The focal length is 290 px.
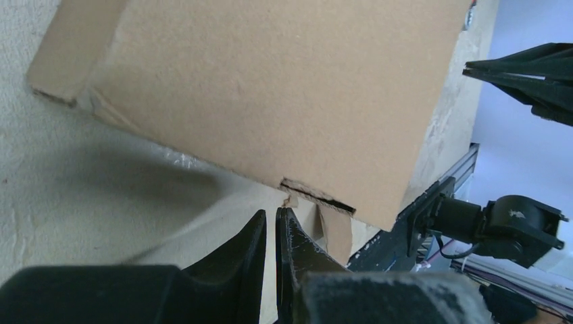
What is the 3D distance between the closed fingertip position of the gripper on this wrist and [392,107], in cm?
8.1

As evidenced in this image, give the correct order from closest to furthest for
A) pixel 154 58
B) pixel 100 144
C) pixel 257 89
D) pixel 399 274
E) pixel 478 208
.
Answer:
pixel 399 274
pixel 154 58
pixel 257 89
pixel 100 144
pixel 478 208

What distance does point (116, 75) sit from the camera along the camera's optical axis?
6.0 centimetres

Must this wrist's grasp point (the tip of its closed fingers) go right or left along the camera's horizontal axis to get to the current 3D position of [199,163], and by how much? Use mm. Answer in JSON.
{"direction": "left", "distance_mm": 37}

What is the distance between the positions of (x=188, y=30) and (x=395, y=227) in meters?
0.366

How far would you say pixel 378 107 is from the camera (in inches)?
5.45

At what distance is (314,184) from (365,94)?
47 millimetres

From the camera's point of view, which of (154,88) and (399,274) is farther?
(154,88)

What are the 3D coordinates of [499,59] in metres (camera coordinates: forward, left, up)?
(0.233, -0.170, 0.086)

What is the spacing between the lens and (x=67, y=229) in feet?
0.355

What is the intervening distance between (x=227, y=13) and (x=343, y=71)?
0.052 metres

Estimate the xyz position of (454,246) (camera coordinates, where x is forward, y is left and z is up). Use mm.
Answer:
(495, -281, -140)

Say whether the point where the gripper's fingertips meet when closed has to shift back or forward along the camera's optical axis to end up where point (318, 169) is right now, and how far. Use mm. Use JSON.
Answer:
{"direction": "back", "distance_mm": 34}

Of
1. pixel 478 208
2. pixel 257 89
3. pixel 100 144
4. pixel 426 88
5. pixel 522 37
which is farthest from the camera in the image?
pixel 522 37

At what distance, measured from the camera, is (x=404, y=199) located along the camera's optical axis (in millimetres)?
389

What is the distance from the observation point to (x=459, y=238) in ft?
1.405

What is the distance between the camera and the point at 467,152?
2.071 ft

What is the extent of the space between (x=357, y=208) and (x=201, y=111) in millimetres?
93

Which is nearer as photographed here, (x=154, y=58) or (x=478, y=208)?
(x=154, y=58)

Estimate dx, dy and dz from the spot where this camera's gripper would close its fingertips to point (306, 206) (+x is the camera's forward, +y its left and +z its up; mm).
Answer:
(73, -20, -8)

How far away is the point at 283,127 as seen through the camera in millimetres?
97

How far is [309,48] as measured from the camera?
98mm

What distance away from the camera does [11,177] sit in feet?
0.306

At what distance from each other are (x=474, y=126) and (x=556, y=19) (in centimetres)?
23.2

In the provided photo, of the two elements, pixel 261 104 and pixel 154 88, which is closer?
pixel 154 88

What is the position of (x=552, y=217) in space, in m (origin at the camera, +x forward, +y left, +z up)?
(0.377, -0.344, -0.070)

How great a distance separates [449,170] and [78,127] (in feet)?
1.885
